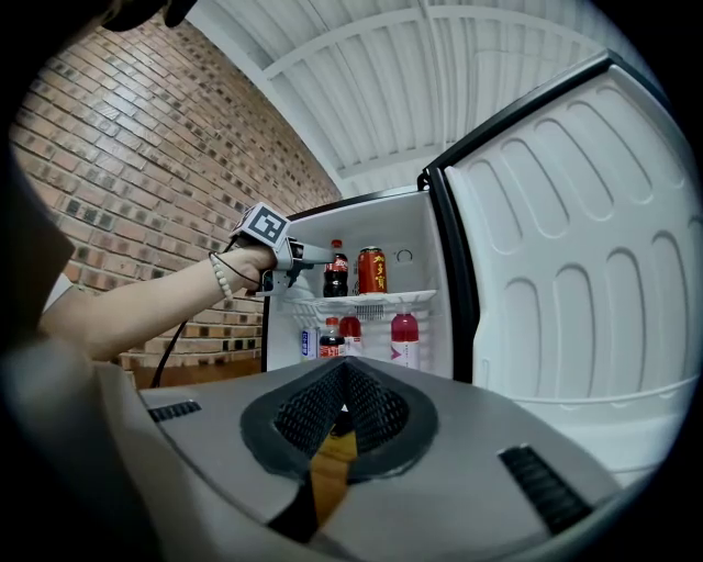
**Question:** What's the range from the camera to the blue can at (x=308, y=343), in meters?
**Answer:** Approximately 0.408m.

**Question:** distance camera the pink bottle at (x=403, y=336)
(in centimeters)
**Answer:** Close to 34.9cm.

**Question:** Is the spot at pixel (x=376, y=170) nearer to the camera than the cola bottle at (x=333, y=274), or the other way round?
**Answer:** Going with the cola bottle at (x=333, y=274).

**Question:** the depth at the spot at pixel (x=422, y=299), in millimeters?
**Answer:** About 369mm from the camera.

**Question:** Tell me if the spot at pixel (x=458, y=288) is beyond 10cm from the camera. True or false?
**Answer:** True.

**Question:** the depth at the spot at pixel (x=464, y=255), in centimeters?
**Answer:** It's about 19.5cm away.

